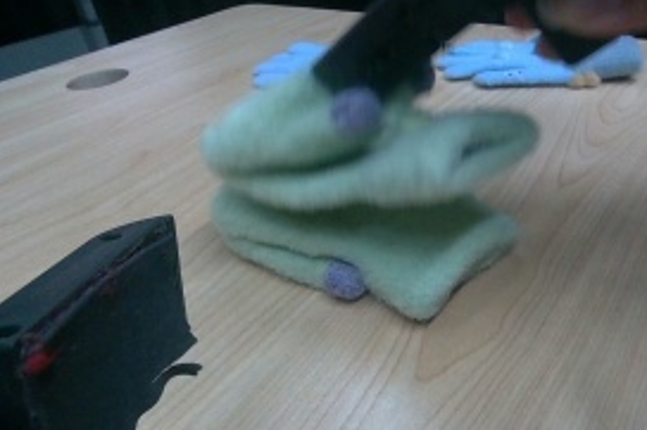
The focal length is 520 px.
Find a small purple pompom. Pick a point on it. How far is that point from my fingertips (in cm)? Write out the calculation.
Where the fingertips would meet: at (427, 255), depth ≈ 11.4 cm
Small purple pompom: at (355, 110), depth ≈ 16.1 cm
Ahead = object depth − fingertip depth = 16.1 − 11.4 = 4.7 cm
Right of the fingertips ≈ -1.8 cm
Down from the fingertips ≈ -4.2 cm
Distance = √(ahead² + right² + down²) = √(4.7² + (-1.8)² + (-4.2)²) = 6.6 cm
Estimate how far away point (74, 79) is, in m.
0.439
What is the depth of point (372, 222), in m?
0.197
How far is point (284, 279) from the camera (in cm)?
20.2
